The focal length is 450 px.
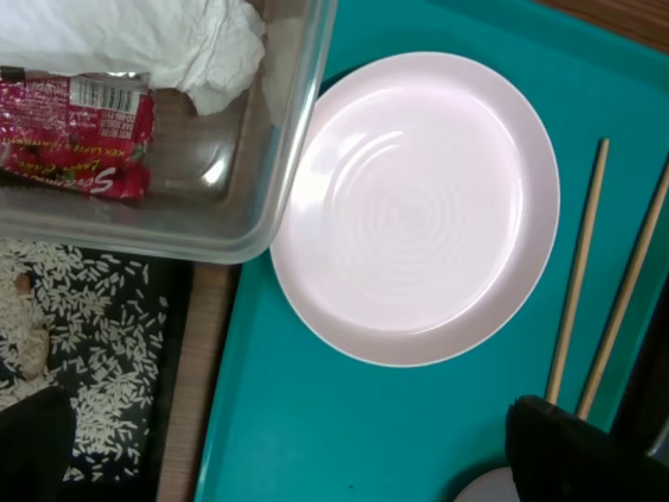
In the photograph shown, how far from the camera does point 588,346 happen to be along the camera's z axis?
36.0cm

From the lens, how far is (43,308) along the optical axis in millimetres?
237

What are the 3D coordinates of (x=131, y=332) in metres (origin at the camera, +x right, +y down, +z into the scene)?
(-0.119, 0.048, 0.256)

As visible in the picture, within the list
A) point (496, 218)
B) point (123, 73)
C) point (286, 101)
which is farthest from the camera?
point (496, 218)

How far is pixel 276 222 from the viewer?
174 mm

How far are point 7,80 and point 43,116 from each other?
21mm

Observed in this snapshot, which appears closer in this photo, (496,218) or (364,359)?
(364,359)

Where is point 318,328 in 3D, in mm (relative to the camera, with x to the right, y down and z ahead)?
(-10, 47, 274)

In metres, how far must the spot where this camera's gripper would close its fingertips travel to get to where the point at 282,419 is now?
0.216

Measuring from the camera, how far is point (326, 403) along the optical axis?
0.994ft

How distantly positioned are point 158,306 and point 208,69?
0.443ft

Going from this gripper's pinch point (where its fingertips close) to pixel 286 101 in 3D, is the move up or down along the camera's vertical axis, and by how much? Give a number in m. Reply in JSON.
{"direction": "up", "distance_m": 0.092}

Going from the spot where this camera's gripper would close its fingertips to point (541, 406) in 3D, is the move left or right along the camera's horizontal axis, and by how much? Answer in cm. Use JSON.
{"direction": "right", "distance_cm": 4.9}

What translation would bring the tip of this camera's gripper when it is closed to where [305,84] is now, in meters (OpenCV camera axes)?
(-0.001, -0.096, 0.074)

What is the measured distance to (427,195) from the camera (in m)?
0.292

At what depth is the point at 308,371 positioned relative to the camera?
0.295 meters

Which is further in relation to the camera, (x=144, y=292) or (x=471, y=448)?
(x=471, y=448)

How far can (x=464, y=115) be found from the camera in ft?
0.936

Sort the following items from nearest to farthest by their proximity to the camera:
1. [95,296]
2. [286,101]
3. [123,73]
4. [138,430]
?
[286,101], [123,73], [95,296], [138,430]

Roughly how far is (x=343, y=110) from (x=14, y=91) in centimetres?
16.8

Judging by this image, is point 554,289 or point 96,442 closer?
point 96,442

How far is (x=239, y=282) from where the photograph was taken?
0.859 ft

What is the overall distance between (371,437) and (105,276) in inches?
8.14

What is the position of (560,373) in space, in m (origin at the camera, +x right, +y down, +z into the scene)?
(0.167, 0.090, 0.349)

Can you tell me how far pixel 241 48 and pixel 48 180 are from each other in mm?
116

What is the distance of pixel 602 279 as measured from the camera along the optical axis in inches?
13.81
